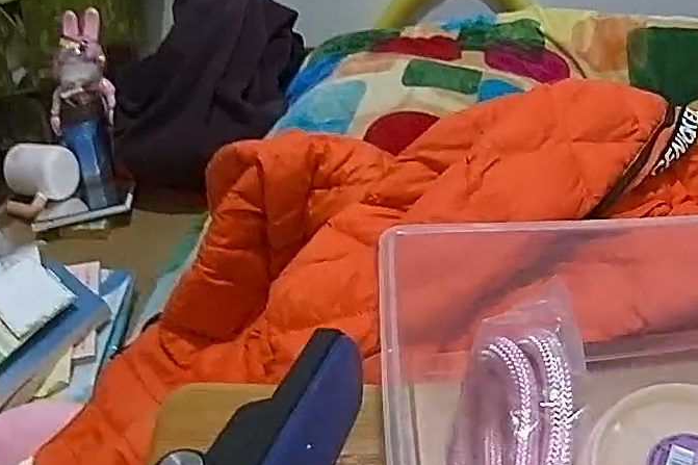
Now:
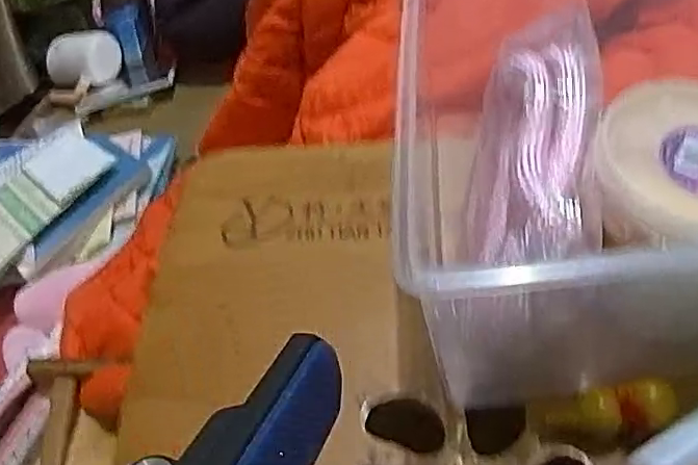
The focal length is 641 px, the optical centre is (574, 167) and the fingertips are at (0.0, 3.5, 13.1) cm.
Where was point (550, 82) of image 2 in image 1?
[535, 387]
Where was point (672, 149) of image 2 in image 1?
[658, 464]
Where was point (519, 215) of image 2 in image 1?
out of view
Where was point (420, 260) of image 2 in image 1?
out of view
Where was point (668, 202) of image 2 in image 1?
out of view
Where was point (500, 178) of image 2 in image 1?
out of view
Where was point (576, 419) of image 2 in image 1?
out of view
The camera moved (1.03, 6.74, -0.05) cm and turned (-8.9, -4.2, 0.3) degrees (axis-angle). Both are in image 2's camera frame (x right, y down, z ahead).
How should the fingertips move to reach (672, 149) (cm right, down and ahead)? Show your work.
In image 1: (658, 464)
Lens distortion: too large to triangulate
Estimated depth ~ 18.9 cm
Right of the camera = (x - centre x) * depth / focal length = (672 - 574) * 18.9 / 641 = 2.9 cm
Down from the camera = (y - centre y) * depth / focal length = (149 - 167) * 18.9 / 641 = -0.5 cm
Offset = (right, down, depth) - fingertips = (2.9, -0.5, 18.9) - (0.0, 3.5, 13.1) = (2.9, -4.0, 5.8) cm
Would closing now pinch that exact spot? no
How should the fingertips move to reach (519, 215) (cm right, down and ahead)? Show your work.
In image 1: out of view, so can't triangulate
Estimated depth ~ 16.6 cm
Right of the camera = (x - centre x) * depth / focal length = (519 - 574) * 16.6 / 641 = -1.4 cm
Down from the camera = (y - centre y) * depth / focal length = (215 - 167) * 16.6 / 641 = 1.2 cm
Offset = (right, down, depth) - fingertips = (-1.4, 1.2, 16.6) - (0.0, 3.5, 13.1) = (-1.4, -2.3, 3.5) cm
Would closing now pinch that exact spot? no
